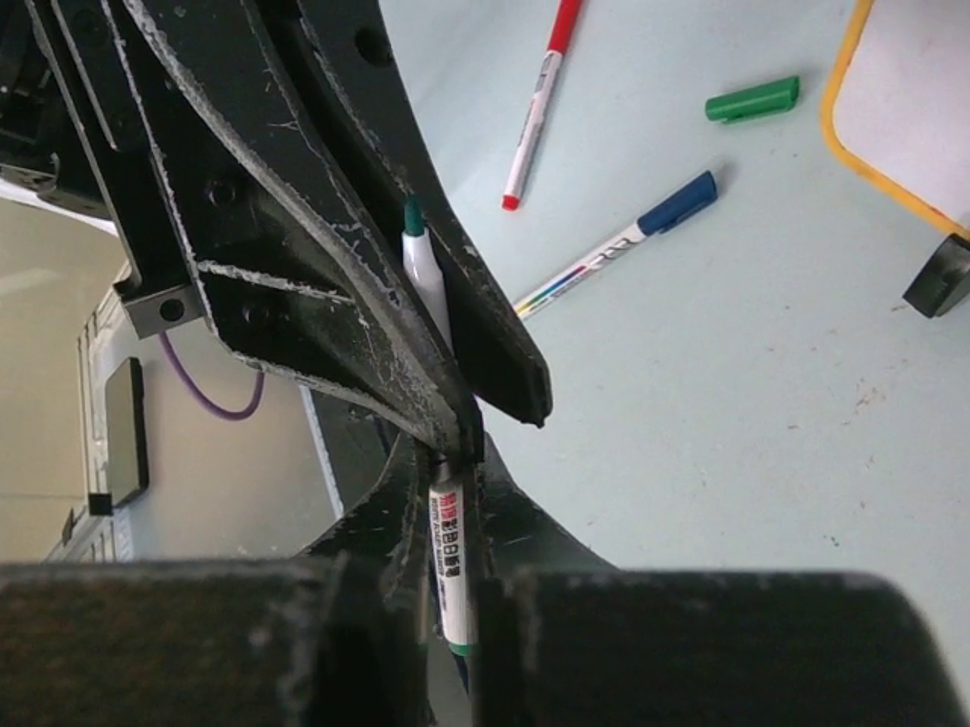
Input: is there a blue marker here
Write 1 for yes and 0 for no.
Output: 1
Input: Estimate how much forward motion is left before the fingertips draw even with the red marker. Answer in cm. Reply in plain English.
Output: 29.6 cm or so.
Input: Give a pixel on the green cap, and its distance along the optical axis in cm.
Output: 752,102, 30.6 cm
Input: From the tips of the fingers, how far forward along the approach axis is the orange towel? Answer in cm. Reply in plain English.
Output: I can't tell, because I don't see any orange towel.
